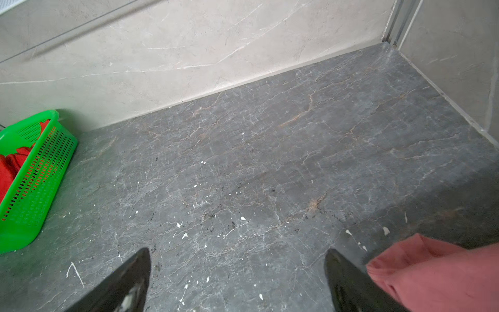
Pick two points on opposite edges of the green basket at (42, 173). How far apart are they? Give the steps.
True size ≈ 33.2 cm
Edge pixels: (38, 113), (38, 233)
Apparent size = 233 − 113 = 120 px
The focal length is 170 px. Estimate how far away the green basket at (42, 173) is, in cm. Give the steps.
Distance = focal length × true size / apparent size = 170 × 33.2 / 120 = 47.0 cm
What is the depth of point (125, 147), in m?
0.49
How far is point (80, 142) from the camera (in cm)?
55.9
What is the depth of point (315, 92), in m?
0.40
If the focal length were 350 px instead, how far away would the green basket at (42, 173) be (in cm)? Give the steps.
Distance = focal length × true size / apparent size = 350 × 33.2 / 120 = 96.8 cm
